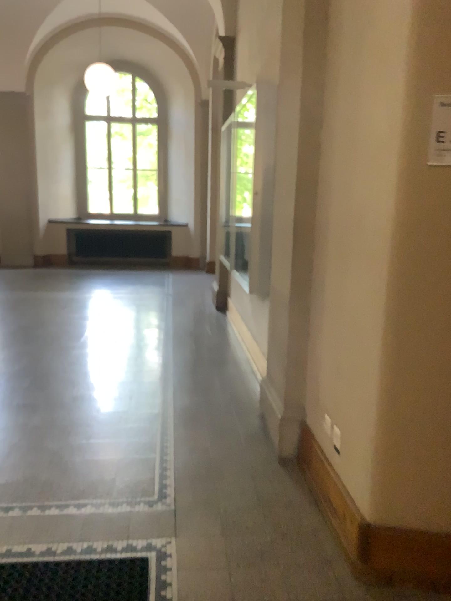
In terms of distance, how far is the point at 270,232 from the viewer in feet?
10.7

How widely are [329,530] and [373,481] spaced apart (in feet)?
1.48

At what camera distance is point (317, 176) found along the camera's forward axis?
2.50m

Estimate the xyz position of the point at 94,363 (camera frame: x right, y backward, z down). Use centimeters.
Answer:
(-109, -420, 58)

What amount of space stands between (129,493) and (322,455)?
3.07 feet

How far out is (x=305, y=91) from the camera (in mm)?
2539

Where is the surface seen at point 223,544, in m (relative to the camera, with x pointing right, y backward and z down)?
(-0.01, -2.06, 1.02)

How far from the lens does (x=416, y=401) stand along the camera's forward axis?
5.94ft

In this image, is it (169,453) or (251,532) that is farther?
(169,453)

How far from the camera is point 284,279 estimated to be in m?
2.73

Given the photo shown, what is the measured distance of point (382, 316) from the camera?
1807 millimetres

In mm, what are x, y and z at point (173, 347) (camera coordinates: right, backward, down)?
(-472, -4703, 499)

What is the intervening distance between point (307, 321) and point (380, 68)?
1.30 m

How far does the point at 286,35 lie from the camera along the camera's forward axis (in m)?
2.64

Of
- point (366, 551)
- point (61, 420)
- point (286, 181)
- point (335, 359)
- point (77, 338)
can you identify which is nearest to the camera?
point (366, 551)

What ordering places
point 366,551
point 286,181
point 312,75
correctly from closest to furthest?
point 366,551
point 312,75
point 286,181

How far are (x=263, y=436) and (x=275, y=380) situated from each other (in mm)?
383

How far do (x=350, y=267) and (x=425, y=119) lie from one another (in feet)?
2.24

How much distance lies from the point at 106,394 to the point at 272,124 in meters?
2.15

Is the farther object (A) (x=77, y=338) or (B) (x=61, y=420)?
(A) (x=77, y=338)

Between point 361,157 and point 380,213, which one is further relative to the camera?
point 361,157

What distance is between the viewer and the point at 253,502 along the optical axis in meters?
2.37

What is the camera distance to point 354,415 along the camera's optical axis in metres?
2.06
